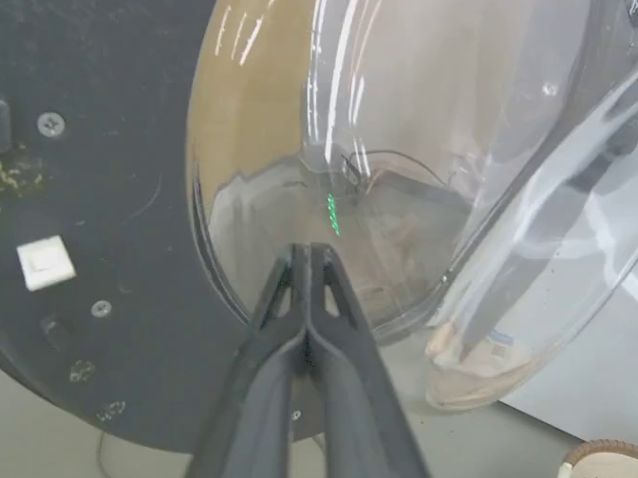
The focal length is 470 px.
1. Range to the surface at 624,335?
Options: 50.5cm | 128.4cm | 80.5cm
50.5cm
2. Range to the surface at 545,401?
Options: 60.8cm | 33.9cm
60.8cm
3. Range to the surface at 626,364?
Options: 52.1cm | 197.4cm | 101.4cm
52.1cm
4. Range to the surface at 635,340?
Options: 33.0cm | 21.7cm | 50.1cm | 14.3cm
50.1cm
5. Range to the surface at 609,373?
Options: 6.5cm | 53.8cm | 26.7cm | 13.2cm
53.8cm
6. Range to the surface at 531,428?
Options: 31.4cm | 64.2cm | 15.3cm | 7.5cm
64.2cm
